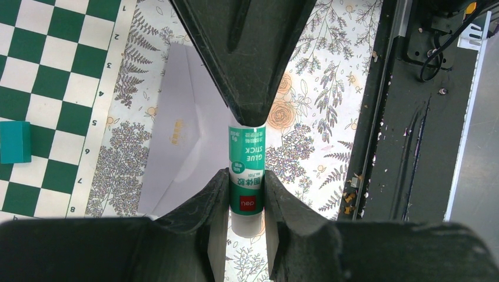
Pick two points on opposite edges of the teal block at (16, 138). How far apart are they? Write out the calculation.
Physical size ≈ 5.0 cm
Edge pixels: (16, 120), (16, 163)
Size in the image = 163 − 120 = 43 px
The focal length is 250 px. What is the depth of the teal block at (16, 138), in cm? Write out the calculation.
Distance = focal length × physical size / size in the image = 250 × 5.0 / 43 = 29.1 cm
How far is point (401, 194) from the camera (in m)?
0.348
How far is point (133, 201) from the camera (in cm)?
31.9
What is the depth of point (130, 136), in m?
0.318
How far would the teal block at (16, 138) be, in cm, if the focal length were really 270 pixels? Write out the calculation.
Distance = focal length × physical size / size in the image = 270 × 5.0 / 43 = 31.4 cm
